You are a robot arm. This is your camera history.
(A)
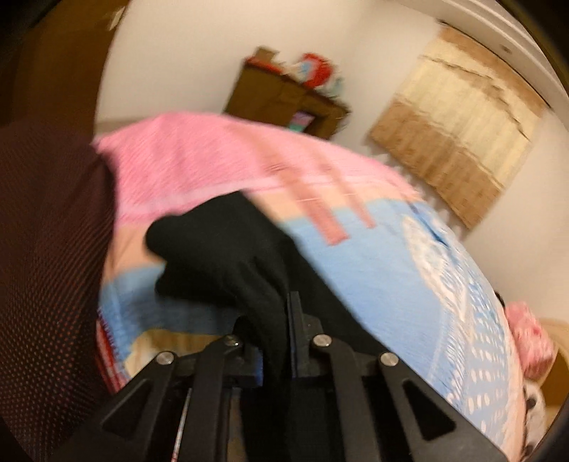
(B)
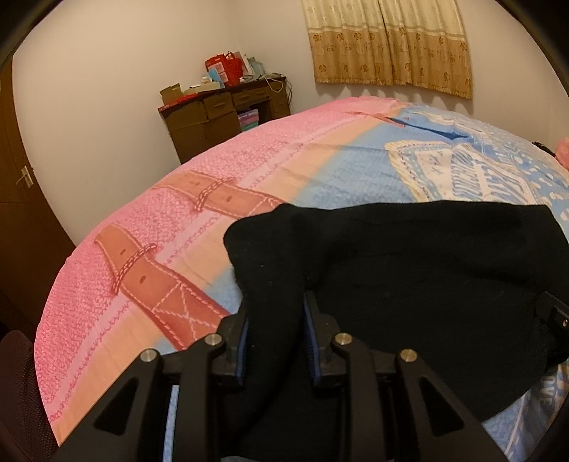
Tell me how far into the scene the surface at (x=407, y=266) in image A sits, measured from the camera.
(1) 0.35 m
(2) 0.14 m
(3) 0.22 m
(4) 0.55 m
1

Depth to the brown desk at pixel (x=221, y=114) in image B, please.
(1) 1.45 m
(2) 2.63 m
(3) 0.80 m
1

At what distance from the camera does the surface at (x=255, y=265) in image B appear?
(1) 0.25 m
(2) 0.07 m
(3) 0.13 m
3

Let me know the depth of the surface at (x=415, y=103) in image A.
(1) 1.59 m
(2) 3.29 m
1

